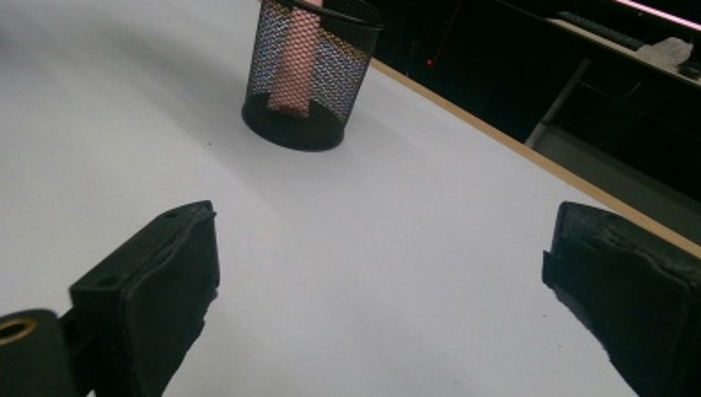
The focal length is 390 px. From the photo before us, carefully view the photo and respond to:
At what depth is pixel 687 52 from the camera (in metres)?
0.986

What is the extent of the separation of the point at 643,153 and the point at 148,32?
1.733 meters

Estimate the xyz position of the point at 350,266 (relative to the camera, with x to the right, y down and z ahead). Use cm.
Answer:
(0.0, 3.7, 20.9)

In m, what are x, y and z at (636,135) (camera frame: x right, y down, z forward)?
(1.107, -0.244, 1.485)

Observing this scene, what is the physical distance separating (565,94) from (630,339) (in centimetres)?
165.4

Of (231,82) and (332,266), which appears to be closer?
(332,266)

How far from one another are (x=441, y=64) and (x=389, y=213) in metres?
1.788

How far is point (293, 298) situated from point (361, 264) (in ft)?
0.151

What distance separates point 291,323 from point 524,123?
1657 millimetres

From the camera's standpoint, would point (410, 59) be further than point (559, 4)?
Yes

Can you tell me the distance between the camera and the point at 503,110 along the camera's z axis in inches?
65.42

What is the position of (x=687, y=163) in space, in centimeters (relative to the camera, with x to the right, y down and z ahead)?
(123.3, -12.7, 140.4)

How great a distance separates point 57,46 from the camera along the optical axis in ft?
0.971

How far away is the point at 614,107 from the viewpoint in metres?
1.502

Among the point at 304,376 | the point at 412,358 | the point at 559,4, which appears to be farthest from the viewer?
the point at 559,4

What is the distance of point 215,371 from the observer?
0.145m

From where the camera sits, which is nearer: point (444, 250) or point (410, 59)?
point (444, 250)

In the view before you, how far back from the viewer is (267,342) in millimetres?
160

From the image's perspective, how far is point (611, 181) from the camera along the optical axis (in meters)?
1.530

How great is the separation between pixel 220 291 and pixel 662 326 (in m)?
0.156

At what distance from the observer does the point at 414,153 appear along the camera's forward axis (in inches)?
13.42

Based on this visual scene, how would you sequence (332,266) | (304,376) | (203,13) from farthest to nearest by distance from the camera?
(203,13), (332,266), (304,376)

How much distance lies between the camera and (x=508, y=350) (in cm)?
19.7
